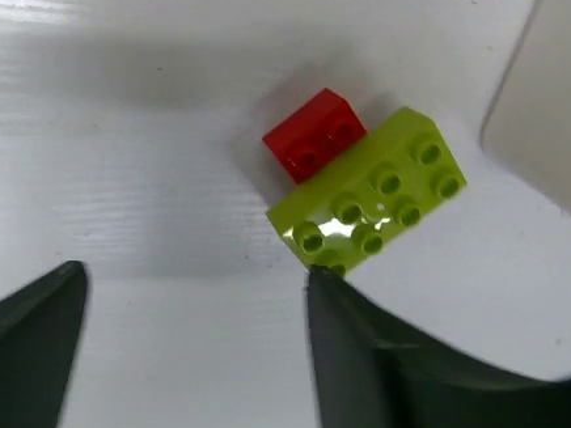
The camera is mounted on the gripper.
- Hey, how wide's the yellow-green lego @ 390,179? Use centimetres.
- 3.4 centimetres.
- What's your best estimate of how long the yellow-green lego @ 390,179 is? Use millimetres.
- 61 millimetres.
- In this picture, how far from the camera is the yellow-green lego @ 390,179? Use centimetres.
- 17.1 centimetres.
